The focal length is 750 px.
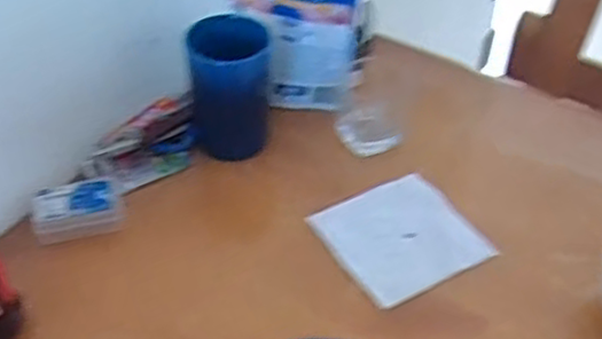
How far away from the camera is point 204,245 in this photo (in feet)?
2.29

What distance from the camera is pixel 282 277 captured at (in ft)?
2.23

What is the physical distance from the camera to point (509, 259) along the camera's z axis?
2.303 ft

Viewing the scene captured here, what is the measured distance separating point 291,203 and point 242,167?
0.07m

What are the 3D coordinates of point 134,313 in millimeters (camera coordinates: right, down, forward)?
(-144, 124, 636)

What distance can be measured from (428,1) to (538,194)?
1.19m

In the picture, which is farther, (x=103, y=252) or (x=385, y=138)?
(x=385, y=138)

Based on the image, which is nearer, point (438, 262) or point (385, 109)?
point (438, 262)

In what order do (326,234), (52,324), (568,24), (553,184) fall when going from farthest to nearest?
1. (568,24)
2. (553,184)
3. (326,234)
4. (52,324)

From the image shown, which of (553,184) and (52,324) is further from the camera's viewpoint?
(553,184)

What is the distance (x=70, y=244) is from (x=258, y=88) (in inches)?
9.51

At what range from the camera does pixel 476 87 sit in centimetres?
89.4

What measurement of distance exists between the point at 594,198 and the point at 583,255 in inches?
3.47

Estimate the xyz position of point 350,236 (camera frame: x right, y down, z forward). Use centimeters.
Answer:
(4.6, 6.3, 69.8)

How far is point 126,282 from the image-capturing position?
656 millimetres

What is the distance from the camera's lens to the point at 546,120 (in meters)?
0.90

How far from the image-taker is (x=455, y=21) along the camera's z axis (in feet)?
6.12

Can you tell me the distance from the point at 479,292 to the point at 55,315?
373mm

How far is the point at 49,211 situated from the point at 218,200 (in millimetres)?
162

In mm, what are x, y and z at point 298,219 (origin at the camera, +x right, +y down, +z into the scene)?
(-3, 49, 738)

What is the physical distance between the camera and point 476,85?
89.4 cm

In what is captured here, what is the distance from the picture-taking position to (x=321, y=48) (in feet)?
2.62

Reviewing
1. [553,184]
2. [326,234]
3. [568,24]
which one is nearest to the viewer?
[326,234]
